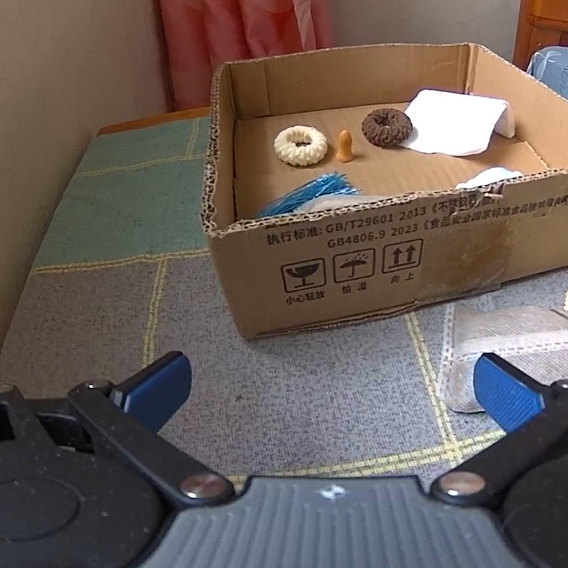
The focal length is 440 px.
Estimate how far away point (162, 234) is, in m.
0.30
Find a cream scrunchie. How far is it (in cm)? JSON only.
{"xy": [286, 147], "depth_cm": 32.8}
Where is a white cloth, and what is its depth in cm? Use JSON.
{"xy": [450, 123], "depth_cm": 34.4}
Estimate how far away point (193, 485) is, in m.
0.06
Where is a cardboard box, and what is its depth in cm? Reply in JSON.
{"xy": [433, 240], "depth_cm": 21.2}
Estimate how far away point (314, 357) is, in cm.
22.8
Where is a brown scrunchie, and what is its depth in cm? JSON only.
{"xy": [388, 126], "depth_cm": 36.8}
